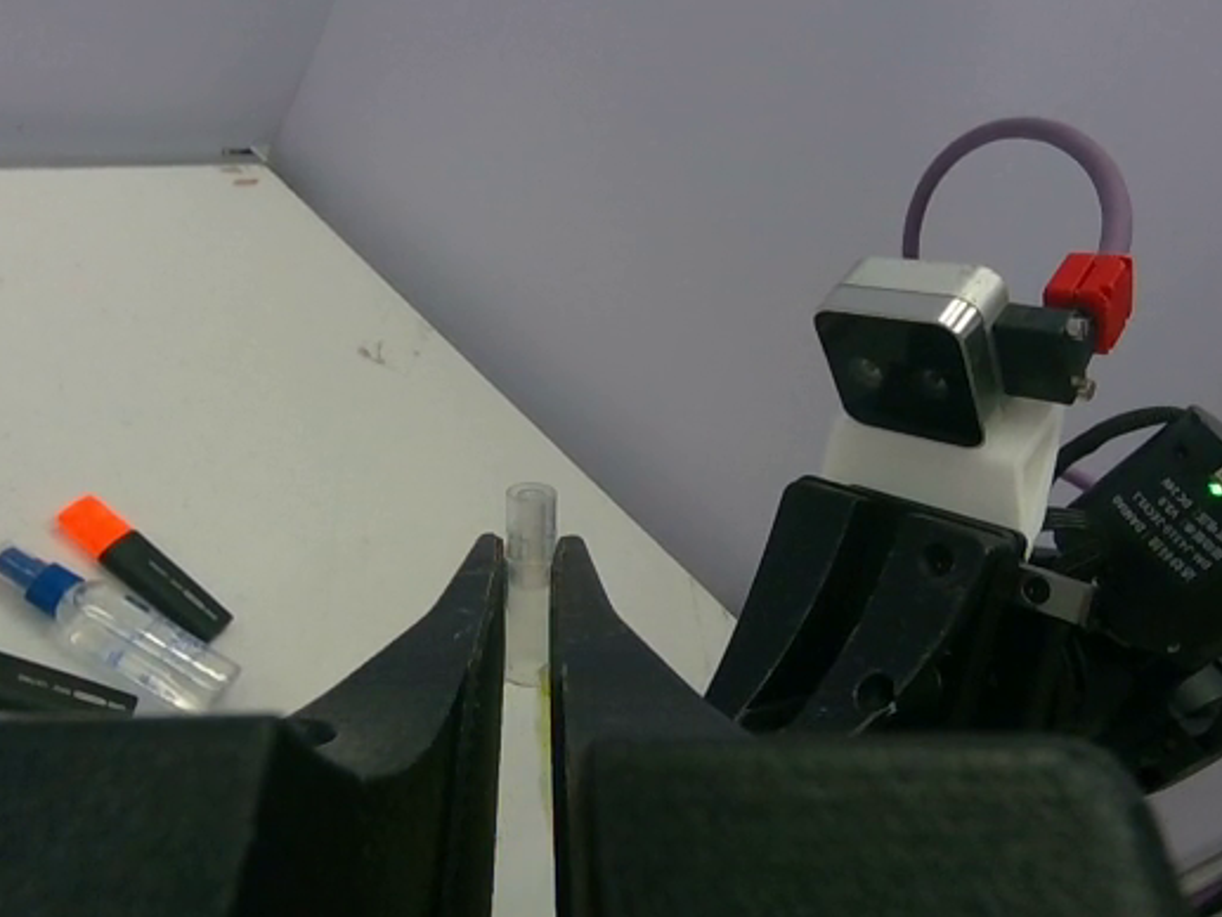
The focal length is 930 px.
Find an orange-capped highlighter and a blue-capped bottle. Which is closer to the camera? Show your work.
Orange-capped highlighter: pixel (91, 521), depth ≈ 49.2 cm
Blue-capped bottle: pixel (105, 627), depth ≈ 44.3 cm
Compare the depths: 44.3 < 49.2
Answer: blue-capped bottle
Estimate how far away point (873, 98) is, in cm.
67.1
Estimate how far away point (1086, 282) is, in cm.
20.9
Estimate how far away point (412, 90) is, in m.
0.857
